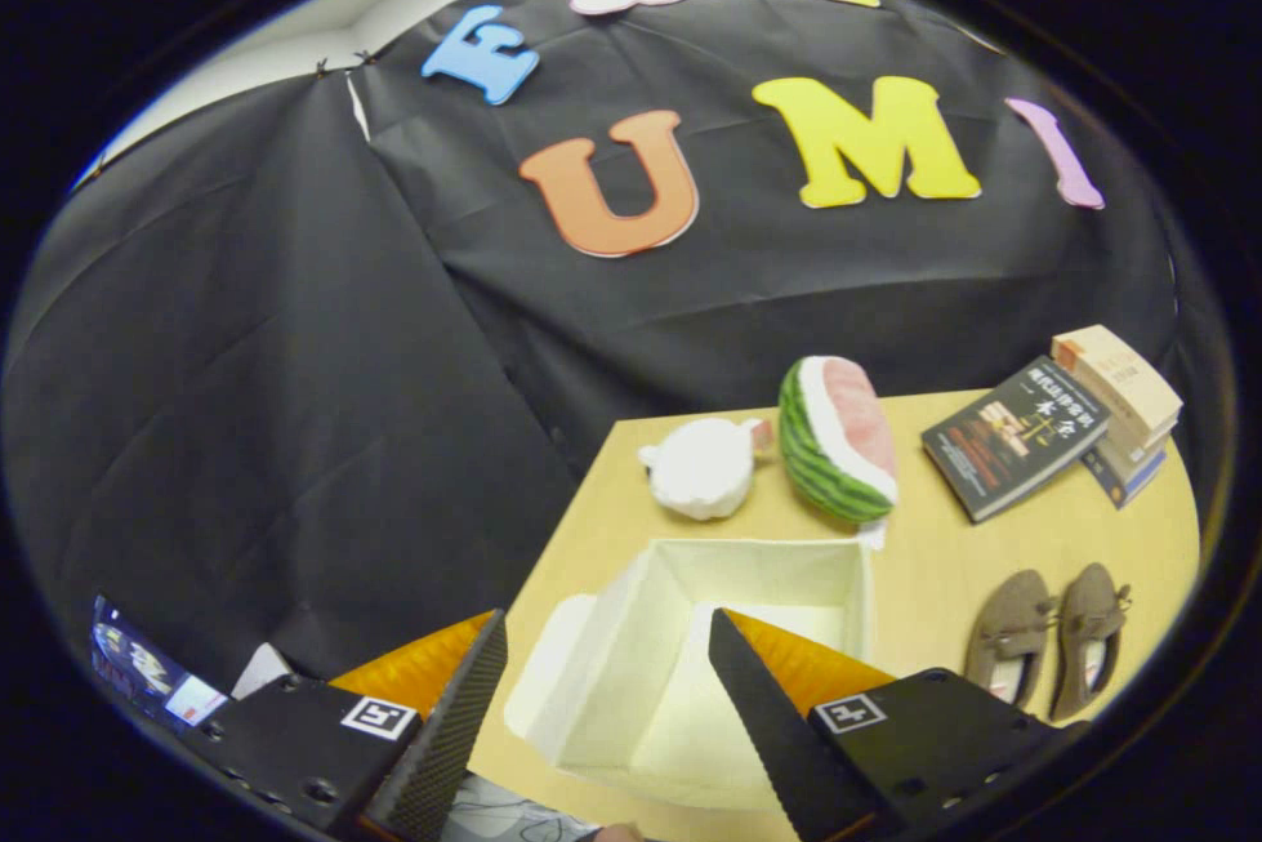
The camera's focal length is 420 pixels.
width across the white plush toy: 15 cm
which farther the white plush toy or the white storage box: the white plush toy
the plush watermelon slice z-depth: 44 cm
